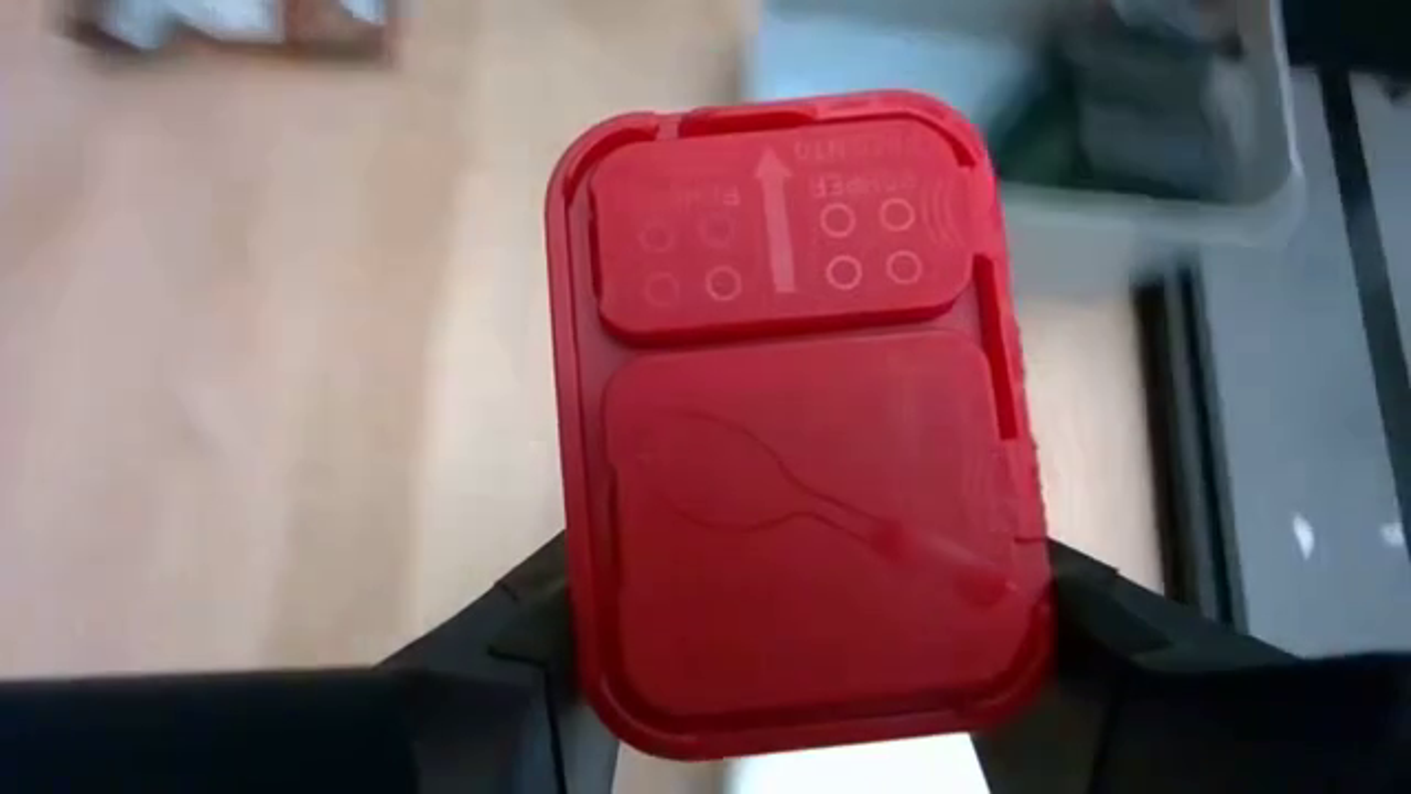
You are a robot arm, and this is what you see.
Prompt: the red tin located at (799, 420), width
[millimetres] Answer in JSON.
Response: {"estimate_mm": 47}

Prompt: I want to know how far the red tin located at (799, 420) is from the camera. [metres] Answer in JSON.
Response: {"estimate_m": 0.071}

